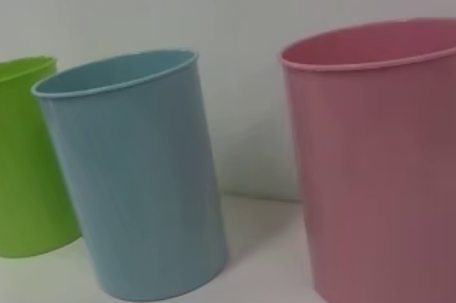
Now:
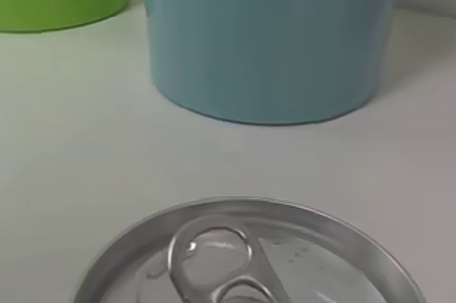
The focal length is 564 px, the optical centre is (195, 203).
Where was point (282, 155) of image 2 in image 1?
out of view
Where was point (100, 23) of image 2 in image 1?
[75, 241]
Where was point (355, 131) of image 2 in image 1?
[203, 297]
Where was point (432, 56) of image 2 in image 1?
[270, 237]
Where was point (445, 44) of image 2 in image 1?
[281, 227]
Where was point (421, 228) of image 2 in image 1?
out of view
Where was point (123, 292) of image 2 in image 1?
out of view
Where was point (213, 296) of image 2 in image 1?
out of view
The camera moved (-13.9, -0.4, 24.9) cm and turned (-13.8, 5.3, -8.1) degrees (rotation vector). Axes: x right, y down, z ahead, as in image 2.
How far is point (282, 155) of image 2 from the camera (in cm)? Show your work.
Same point in image 1: out of view, so can't triangulate
Depth by eye ≈ 29.9 cm
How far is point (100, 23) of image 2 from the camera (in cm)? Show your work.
Same point in image 1: (75, 241)
Lens distortion: small
Without the rotation = (75, 241) rotated by (13.8, -5.3, 8.1) degrees = (22, 82)
Parallax in x = 22 - 100 = -78 px
Pixels from centre = 22 - 195 = -173 px
Depth = (focal length × move right - pixels from centre × move ahead) / parallax = (564 × (-13.9) - (-173) × 24.9) / (-78) = (-7839.6 - (-4307.7)) / (-78) = -3531.9 / (-78) = 45.3 cm
